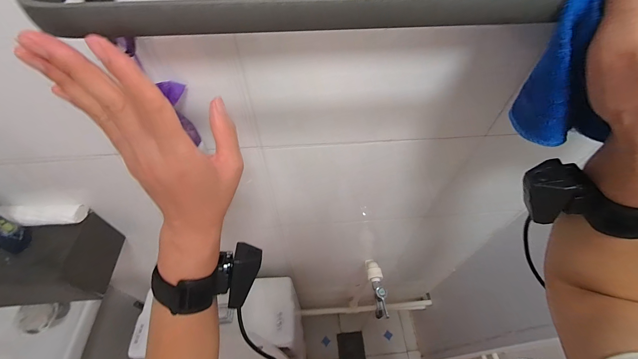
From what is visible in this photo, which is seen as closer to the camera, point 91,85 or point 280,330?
point 91,85

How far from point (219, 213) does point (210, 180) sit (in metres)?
0.043

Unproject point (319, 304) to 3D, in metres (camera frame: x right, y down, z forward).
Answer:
(0.003, 0.484, 1.079)

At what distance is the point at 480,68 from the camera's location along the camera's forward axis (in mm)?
337

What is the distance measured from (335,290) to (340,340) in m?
0.402

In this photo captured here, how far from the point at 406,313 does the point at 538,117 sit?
51.41 inches

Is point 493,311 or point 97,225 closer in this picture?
point 97,225

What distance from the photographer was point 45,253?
0.464 meters

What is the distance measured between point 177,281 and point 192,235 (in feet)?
0.152

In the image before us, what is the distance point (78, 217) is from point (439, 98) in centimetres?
60.3

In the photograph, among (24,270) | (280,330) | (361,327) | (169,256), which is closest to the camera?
(169,256)

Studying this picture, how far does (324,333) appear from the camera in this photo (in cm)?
129.7

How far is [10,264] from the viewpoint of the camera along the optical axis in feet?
1.454

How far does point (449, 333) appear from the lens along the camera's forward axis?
1043mm

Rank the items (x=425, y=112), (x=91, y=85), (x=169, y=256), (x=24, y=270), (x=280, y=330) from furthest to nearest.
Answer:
(x=280, y=330) → (x=24, y=270) → (x=425, y=112) → (x=169, y=256) → (x=91, y=85)

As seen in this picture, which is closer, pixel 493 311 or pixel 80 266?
pixel 80 266

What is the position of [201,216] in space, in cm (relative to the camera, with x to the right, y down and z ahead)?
(-10.2, 3.3, 24.2)

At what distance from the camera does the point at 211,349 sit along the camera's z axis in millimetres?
305

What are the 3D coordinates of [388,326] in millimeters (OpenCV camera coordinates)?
(327, 695, 1311)

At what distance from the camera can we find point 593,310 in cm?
26.8

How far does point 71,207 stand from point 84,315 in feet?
1.299

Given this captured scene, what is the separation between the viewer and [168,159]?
0.203 metres

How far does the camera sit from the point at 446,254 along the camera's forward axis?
0.885 m
